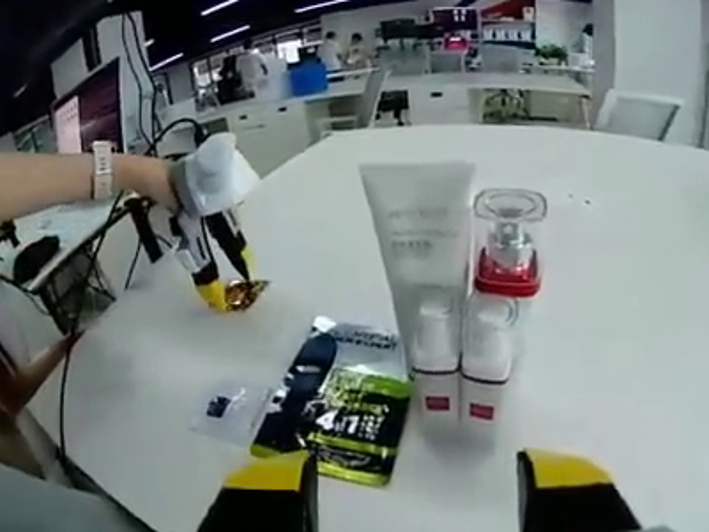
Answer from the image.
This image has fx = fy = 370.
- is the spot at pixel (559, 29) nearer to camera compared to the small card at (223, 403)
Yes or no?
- no
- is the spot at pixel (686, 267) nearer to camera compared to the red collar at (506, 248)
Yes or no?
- no
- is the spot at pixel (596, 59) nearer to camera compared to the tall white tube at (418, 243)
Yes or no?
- no
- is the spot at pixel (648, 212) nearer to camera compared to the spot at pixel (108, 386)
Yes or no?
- no
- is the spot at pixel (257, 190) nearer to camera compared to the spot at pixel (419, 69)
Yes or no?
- yes
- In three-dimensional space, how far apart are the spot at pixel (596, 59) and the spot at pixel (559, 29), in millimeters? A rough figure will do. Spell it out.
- three thousand eighteen millimetres
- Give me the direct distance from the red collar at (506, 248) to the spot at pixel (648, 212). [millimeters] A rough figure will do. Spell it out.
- four hundred eighty-three millimetres
